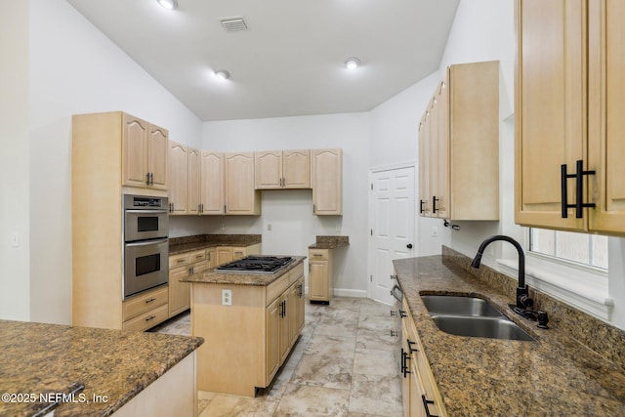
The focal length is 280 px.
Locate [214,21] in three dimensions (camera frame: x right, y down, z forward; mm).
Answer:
(-1092, -2075, 3152)

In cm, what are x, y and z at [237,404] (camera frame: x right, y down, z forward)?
(-56, 148, 214)

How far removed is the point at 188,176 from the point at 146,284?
1945 millimetres

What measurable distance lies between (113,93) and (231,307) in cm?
304

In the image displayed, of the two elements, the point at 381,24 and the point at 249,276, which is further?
the point at 381,24

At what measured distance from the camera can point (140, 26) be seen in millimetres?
3260

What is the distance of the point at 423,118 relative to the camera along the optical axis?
289 cm

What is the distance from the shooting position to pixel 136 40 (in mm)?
3441

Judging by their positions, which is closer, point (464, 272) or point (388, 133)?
point (464, 272)

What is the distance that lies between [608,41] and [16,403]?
1.58 metres

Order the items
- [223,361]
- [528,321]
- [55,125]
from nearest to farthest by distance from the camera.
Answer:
1. [528,321]
2. [223,361]
3. [55,125]

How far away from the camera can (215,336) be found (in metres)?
2.25

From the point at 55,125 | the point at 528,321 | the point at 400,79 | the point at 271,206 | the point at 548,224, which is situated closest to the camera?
the point at 548,224

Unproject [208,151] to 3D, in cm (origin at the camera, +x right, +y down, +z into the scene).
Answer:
(-181, -98, 492)

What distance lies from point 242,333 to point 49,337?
4.37 ft

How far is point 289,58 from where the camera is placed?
146 inches

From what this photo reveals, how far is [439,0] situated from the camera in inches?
108

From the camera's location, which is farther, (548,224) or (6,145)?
(6,145)

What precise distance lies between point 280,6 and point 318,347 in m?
3.61

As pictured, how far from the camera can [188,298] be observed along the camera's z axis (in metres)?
4.13

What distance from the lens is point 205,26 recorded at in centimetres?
323

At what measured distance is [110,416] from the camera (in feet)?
2.33

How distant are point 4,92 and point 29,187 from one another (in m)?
0.91
